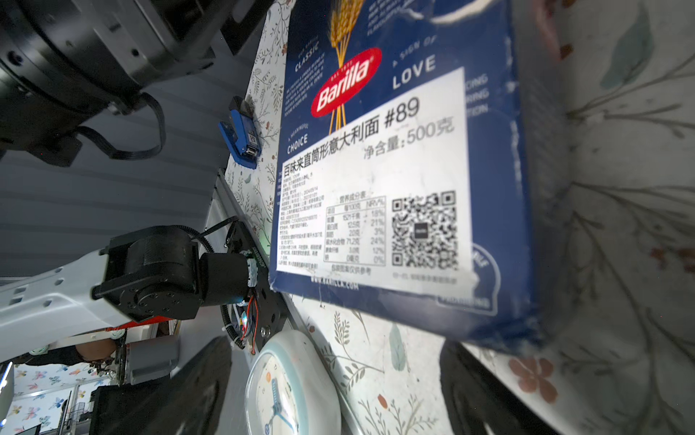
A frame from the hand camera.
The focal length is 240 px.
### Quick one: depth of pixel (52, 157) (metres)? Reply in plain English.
Measured from the camera, pixel (52, 157) is 0.156 m away.

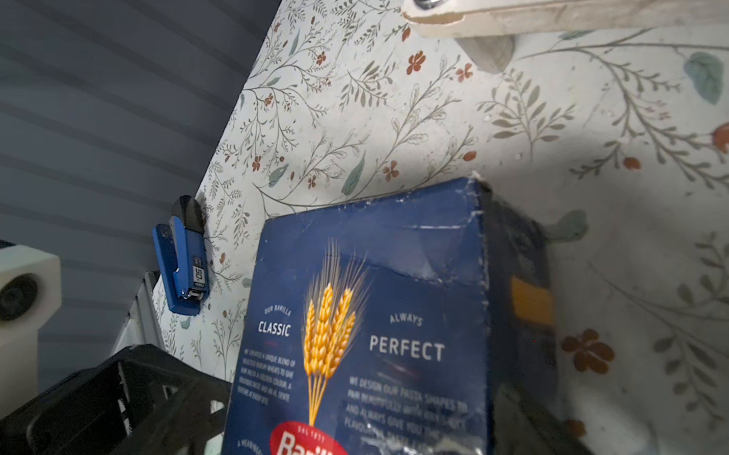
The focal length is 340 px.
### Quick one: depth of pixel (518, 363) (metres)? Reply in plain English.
Measured from the camera, pixel (518, 363) is 0.119 m away.

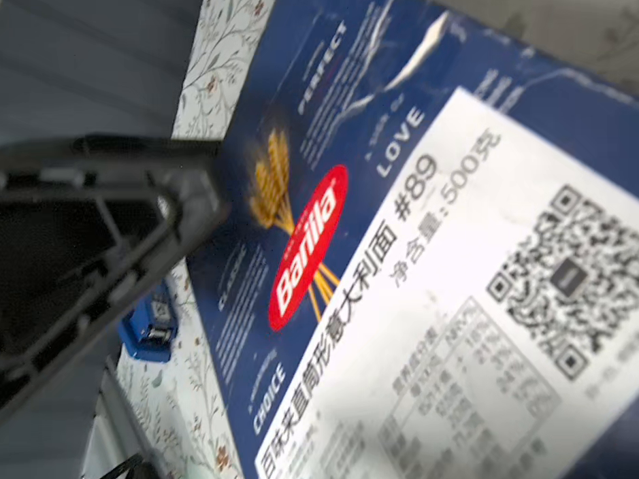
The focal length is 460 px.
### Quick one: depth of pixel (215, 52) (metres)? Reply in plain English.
Measured from the camera, pixel (215, 52) is 0.471 m away.

